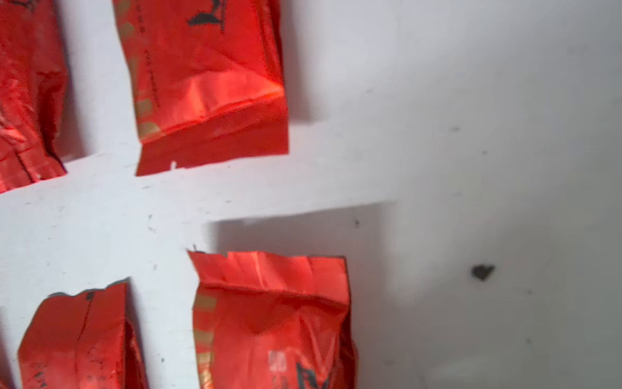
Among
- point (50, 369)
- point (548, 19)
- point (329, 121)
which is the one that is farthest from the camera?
point (50, 369)

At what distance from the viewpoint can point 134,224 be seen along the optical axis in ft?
0.439

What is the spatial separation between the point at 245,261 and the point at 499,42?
82mm

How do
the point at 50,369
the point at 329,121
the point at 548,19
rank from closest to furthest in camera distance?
the point at 548,19, the point at 329,121, the point at 50,369

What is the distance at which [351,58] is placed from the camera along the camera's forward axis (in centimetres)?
9.8

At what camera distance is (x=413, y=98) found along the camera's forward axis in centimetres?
9.2

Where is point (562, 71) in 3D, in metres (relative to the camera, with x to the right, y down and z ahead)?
(0.055, -0.025, 0.080)

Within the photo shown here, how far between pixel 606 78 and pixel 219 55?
0.090 meters

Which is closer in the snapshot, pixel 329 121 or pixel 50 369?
pixel 329 121

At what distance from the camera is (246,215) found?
0.114 meters

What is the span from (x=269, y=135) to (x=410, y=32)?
0.042 meters

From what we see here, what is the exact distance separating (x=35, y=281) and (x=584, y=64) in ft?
0.699

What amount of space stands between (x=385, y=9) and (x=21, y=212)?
0.172 m

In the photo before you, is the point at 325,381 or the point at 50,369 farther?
the point at 50,369

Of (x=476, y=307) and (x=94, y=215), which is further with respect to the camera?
(x=94, y=215)

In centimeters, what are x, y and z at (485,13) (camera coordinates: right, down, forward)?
(4.0, -3.8, 8.6)

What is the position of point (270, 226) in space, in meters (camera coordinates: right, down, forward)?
(-0.012, 0.010, 0.111)

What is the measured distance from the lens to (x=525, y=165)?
8.3 cm

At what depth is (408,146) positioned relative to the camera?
3.67 inches

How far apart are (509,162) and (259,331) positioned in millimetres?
75

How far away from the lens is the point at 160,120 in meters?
0.111

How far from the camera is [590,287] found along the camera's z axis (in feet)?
0.258

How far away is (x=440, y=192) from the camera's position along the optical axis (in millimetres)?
90
